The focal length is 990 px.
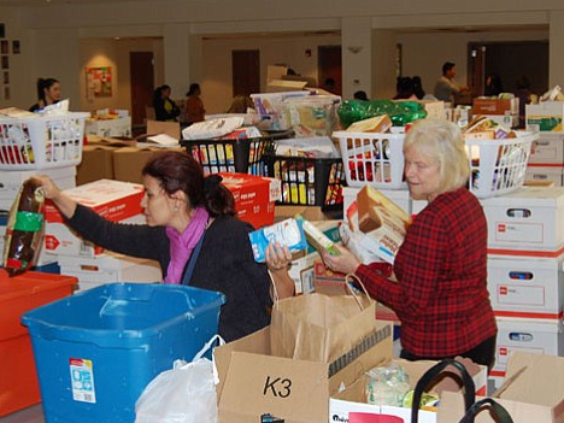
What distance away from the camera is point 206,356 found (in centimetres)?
258

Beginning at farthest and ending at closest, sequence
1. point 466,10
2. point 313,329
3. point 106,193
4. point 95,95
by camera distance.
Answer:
point 95,95 > point 466,10 > point 106,193 > point 313,329

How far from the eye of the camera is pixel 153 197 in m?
3.09

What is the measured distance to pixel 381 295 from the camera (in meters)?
3.03

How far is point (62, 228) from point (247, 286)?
1501 mm

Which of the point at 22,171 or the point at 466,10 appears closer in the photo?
the point at 22,171

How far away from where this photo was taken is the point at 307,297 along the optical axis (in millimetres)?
2629

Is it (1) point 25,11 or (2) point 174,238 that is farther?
(1) point 25,11

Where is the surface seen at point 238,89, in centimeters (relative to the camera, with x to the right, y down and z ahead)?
(-94, -259, 2117)

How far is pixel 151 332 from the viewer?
92.6 inches

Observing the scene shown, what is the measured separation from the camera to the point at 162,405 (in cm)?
229

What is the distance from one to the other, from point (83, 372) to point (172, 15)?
1398cm

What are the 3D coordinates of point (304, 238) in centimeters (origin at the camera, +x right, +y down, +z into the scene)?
(6, 8, 281)

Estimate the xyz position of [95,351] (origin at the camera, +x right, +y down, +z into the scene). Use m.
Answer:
(-0.45, 0.34, 2.39)

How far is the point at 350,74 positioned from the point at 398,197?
11179 mm

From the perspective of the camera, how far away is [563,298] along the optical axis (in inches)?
173

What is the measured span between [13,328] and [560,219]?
8.22ft

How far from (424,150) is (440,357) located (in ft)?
2.12

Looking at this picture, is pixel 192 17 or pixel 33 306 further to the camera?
pixel 192 17

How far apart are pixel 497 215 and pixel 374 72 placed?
36.2 ft

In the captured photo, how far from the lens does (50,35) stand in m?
16.7

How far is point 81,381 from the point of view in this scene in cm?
244

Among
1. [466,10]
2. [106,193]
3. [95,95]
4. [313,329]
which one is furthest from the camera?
[95,95]
